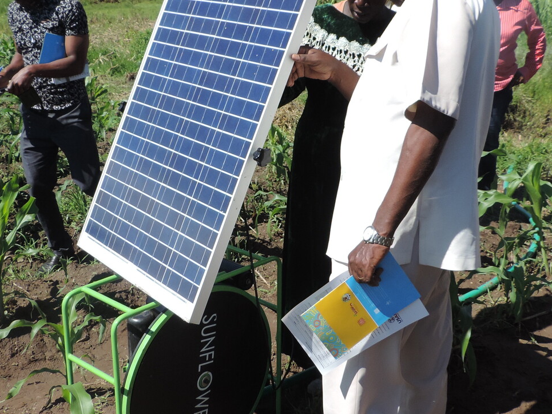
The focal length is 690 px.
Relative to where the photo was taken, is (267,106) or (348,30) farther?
(348,30)

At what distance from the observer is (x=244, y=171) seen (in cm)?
183

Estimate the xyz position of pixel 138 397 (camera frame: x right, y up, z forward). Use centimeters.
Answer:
(-42, -58, 209)

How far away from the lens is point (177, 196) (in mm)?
2041

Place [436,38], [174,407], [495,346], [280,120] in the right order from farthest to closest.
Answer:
1. [280,120]
2. [495,346]
3. [174,407]
4. [436,38]

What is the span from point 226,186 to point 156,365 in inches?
24.8

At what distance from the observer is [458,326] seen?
290 centimetres

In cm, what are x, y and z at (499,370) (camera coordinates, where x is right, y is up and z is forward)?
(91, -66, 282)

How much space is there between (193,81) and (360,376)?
39.5 inches

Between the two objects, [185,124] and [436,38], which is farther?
[185,124]

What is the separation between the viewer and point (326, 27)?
2382 mm

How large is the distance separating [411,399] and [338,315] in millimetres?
480

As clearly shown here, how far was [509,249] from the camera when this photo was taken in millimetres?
3316

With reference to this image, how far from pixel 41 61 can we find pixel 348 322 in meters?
2.25

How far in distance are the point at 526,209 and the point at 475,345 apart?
0.75 metres

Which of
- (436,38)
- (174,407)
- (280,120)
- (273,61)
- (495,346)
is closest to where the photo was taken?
(436,38)

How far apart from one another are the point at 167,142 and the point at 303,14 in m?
0.59

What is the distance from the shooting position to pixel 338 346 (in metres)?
1.77

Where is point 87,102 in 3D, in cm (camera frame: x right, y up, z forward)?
(-97, 54, 354)

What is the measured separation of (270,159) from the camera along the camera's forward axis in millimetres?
1762

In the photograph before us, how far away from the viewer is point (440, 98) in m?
1.55

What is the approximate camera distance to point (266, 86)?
1.85 meters

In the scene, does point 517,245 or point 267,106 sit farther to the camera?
point 517,245
